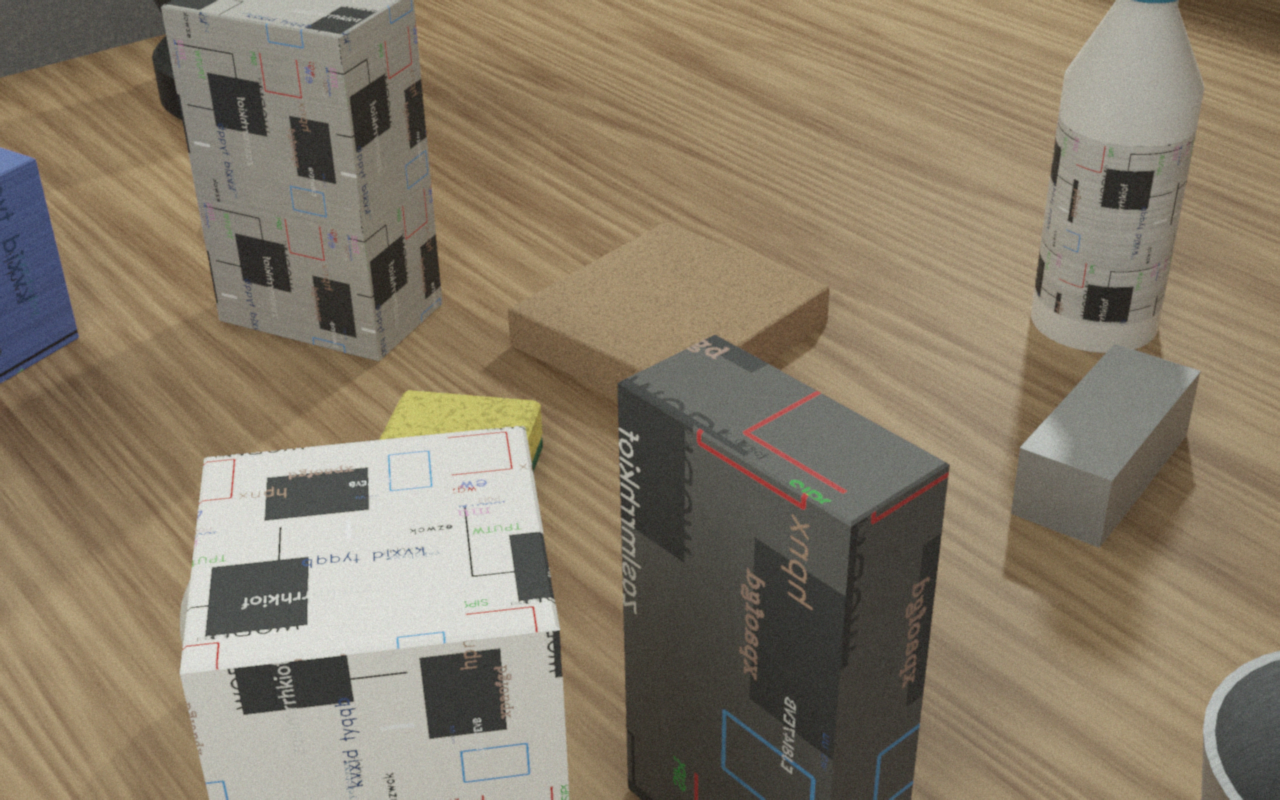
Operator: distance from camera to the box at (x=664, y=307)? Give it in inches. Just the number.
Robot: 30.2
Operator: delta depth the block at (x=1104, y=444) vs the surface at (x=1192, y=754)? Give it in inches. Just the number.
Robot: 3.7
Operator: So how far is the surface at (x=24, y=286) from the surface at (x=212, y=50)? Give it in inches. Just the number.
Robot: 5.8
